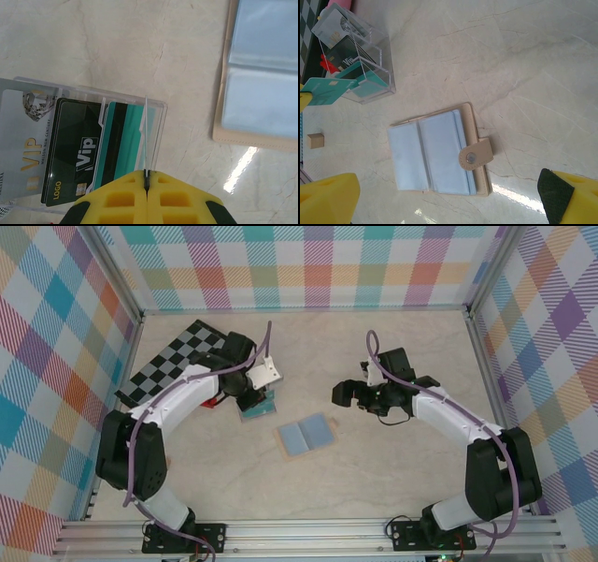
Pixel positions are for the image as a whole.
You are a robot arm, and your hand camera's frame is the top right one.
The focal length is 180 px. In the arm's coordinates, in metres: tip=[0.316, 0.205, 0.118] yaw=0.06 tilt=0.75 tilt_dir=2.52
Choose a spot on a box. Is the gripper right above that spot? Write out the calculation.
Box: pixel (360, 65)
Where the gripper would land: (513, 146)
Error right in the image ≈ -0.202 m
Error up in the image ≈ 0.102 m
Image right, in the arm's axes = (cos(yaw), sin(yaw)) = (cos(0.06), sin(0.06)) = (0.998, 0.060)
Image up, in the arm's axes = (-sin(yaw), cos(yaw)) = (-0.060, 0.998)
Move = error right · image right + error up · image up = -0.202 · (0.998, 0.060) + 0.102 · (-0.060, 0.998) = (-0.208, 0.090) m
Target = tip + move = (0.316, 0.205) + (-0.208, 0.090) = (0.108, 0.295) m
Distance to move = √((-0.208)² + 0.090²) = 0.227 m
Lined up (within 0.02 m)? 0.227 ≥ 0.02, so no
